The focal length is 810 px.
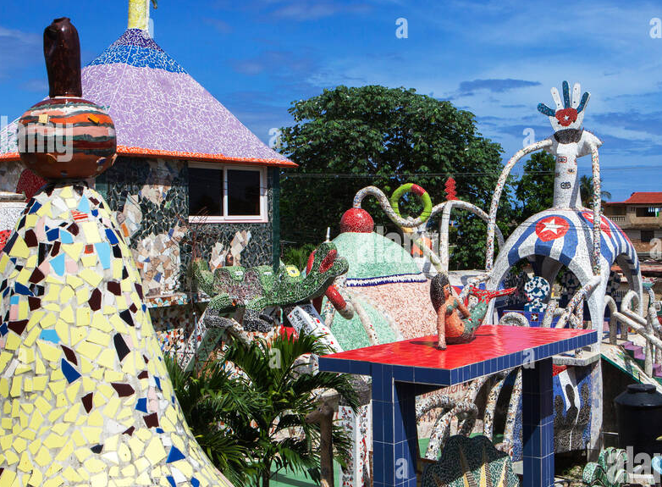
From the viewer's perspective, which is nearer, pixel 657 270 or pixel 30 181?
pixel 30 181

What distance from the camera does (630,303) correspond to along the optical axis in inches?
573

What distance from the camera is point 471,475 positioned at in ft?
18.8

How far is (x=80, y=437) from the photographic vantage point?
7.55 feet

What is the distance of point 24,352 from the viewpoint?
235 centimetres

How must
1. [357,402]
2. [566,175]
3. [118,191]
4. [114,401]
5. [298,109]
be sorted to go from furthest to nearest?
[298,109], [566,175], [118,191], [357,402], [114,401]

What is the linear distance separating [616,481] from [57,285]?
21.3ft

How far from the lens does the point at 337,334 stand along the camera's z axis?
12.4m

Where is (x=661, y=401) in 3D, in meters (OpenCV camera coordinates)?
(4.01, 1.92, 9.43)

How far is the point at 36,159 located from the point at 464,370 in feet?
11.2

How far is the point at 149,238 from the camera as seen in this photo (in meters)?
10.1

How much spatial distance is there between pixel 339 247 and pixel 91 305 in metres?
12.7

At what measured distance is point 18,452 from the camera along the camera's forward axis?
7.56ft

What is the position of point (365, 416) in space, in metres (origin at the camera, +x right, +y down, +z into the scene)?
(0.41, 2.06, 9.55)

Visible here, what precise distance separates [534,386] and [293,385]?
2163 millimetres

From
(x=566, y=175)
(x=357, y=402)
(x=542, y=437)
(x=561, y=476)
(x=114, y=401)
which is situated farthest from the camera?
(x=566, y=175)

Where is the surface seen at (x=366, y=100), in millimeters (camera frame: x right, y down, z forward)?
(1425, -5662, 32464)

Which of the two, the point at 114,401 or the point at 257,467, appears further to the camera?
the point at 257,467

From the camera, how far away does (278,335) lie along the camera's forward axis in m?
7.76

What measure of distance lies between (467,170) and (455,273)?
39.9 feet

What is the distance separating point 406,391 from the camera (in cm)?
548

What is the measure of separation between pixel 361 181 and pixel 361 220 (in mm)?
16235

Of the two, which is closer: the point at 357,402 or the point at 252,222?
the point at 357,402
